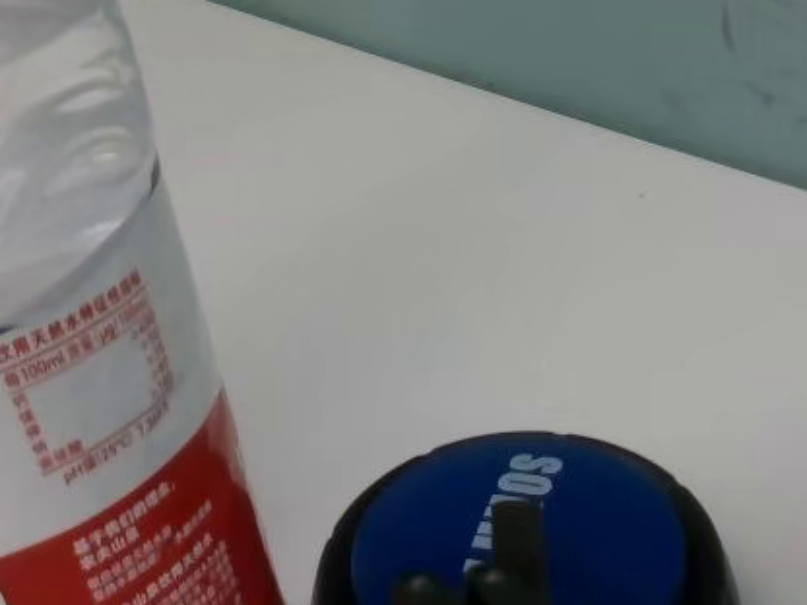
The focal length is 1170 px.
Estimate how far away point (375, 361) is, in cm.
34.3
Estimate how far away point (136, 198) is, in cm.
15.2
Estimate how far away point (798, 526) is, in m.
0.27
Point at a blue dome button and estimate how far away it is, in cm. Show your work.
Location: (613, 534)
Edges: (354, 539), (685, 555)
Size in pixels = sqrt((685 - 354)^2 + (555 - 539)^2) = 331 px
True size: about 6.3 cm
Depth = focal length * true size / size in pixels = 1170 * 6.3 / 331 = 22.3 cm
